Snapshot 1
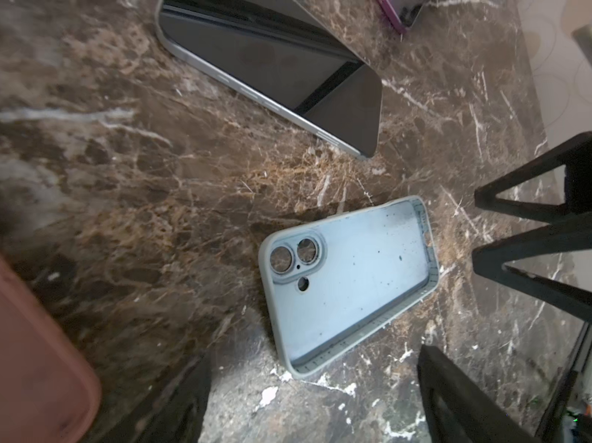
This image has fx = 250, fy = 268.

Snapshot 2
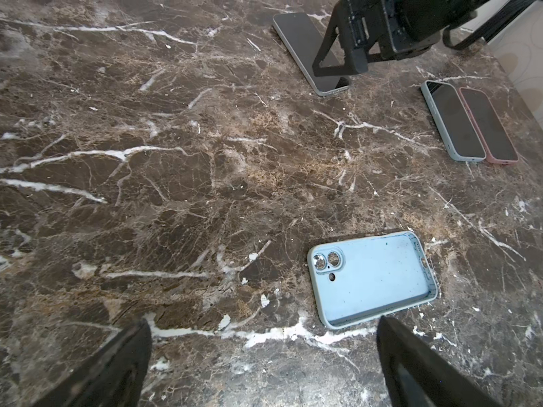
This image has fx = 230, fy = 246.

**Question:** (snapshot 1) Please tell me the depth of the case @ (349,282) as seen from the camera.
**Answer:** 16.2 centimetres.

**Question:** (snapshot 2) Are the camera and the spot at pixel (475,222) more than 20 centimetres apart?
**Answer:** Yes.

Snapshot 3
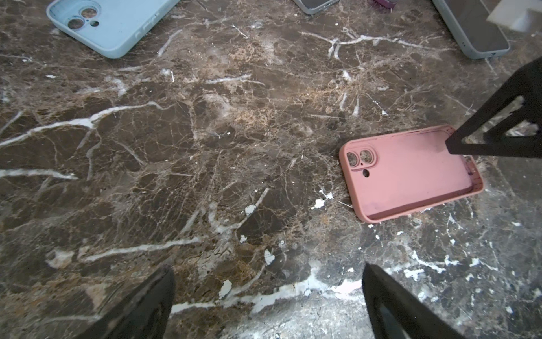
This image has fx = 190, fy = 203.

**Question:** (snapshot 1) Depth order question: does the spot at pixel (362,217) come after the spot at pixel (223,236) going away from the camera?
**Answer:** Yes.

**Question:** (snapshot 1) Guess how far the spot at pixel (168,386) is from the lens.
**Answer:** 8.3 centimetres.

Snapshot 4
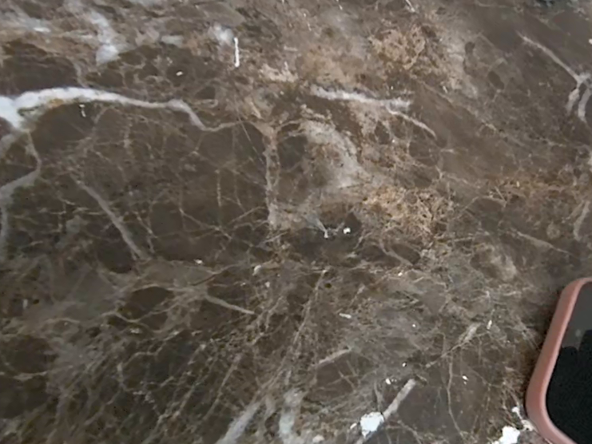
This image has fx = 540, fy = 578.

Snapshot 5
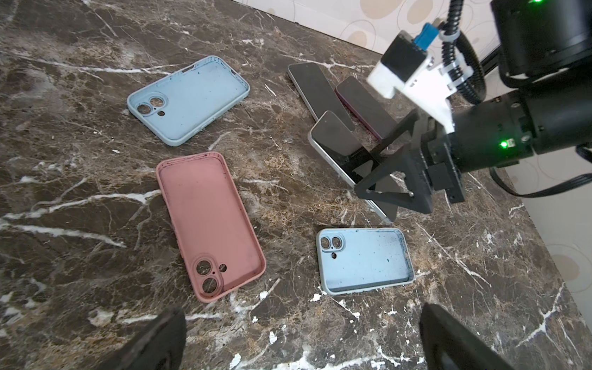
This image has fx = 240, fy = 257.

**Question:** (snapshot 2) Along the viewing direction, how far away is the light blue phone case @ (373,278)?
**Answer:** 25.3 centimetres.

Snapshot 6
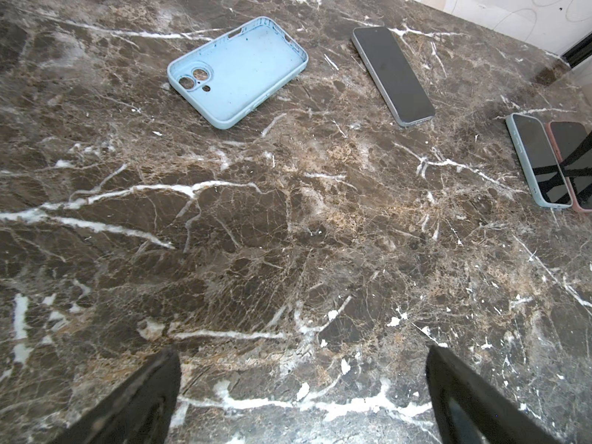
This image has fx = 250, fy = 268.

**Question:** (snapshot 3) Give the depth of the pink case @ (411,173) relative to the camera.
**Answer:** 19.6 centimetres.

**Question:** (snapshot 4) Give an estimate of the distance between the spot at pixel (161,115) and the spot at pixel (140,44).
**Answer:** 2.7 centimetres.

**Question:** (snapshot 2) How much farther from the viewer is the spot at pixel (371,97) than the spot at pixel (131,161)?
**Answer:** 15.2 centimetres.

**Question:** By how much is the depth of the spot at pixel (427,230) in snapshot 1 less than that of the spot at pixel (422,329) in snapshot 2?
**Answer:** 4.8 centimetres.

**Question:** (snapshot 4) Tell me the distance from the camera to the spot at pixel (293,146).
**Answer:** 22.0 centimetres.

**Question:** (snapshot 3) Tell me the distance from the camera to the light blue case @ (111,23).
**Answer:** 19.4 centimetres.

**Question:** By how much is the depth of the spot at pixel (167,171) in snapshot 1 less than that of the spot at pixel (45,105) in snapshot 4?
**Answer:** 7.6 centimetres.

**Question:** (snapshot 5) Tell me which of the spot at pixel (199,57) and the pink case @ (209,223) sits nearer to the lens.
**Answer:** The pink case @ (209,223).

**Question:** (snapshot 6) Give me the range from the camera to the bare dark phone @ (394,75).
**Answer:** 33.5 centimetres.

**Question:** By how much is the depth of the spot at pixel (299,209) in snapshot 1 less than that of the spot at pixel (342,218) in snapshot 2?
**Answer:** 11.7 centimetres.

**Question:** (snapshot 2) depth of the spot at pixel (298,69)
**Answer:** 34.0 centimetres.

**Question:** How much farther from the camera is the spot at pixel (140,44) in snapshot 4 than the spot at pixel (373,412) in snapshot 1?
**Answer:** 5.3 centimetres.

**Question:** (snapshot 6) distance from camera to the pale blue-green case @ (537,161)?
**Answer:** 36.5 centimetres.

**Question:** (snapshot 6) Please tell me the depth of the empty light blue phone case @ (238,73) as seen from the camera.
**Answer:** 26.6 centimetres.

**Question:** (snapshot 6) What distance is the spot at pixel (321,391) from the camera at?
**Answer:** 19.5 centimetres.

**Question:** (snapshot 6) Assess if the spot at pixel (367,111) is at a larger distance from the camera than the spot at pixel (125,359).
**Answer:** Yes.

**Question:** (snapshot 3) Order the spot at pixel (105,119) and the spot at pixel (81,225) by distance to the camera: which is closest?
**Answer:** The spot at pixel (81,225).

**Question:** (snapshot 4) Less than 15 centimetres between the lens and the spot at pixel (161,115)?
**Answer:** No.

